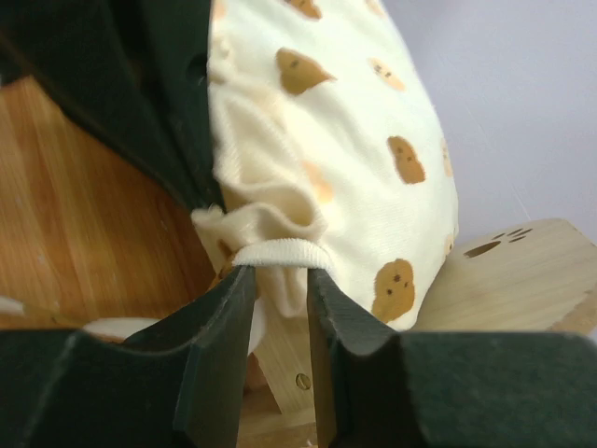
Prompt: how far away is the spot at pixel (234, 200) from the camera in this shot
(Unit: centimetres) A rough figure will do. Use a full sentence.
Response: The spot at pixel (234, 200) has a depth from the camera of 15 centimetres.

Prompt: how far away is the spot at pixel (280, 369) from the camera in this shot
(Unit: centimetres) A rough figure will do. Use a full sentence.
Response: The spot at pixel (280, 369) has a depth from the camera of 20 centimetres.

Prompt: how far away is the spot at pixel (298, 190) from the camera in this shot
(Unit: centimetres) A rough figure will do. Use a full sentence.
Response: The spot at pixel (298, 190) has a depth from the camera of 14 centimetres.

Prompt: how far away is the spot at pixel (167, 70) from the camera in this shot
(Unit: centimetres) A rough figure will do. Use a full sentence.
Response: The spot at pixel (167, 70) has a depth from the camera of 10 centimetres.

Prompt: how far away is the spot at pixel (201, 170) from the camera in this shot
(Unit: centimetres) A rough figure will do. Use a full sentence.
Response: The spot at pixel (201, 170) has a depth from the camera of 14 centimetres.

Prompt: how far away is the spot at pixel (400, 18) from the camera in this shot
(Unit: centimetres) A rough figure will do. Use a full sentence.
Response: The spot at pixel (400, 18) has a depth from the camera of 57 centimetres.

